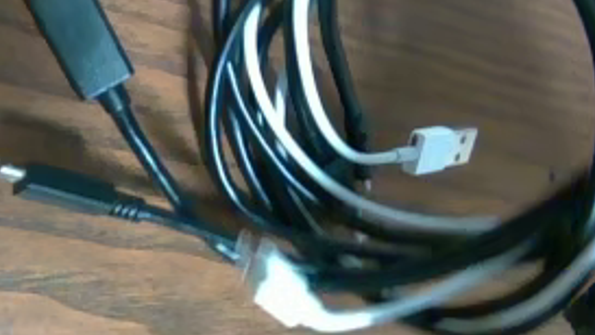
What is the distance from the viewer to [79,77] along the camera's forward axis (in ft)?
0.539

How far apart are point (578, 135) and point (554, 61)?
0.035 metres

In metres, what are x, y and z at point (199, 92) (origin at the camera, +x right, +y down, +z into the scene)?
(-0.027, -0.020, 0.195)

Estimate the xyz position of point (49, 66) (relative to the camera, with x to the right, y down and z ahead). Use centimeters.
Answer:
(-5.9, -2.4, 16.5)

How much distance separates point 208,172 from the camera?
196 mm

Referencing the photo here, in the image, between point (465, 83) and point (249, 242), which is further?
point (465, 83)

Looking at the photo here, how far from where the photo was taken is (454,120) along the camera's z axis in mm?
271

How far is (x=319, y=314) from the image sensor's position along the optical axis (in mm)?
196

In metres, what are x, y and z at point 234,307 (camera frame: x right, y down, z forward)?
(-0.018, 0.041, 0.202)

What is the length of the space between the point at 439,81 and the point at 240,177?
0.318ft

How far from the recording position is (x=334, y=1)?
0.205m

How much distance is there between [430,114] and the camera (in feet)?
0.860

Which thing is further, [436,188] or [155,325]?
[436,188]

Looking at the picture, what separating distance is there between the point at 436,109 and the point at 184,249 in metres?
0.115

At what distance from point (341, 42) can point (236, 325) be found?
8.8cm

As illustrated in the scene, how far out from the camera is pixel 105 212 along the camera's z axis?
0.172 m

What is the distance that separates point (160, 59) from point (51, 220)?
2.04 inches

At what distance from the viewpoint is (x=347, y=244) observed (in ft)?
0.650

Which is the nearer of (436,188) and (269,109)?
(269,109)

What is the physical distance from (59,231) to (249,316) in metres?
0.066

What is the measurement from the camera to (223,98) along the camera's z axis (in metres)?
0.192
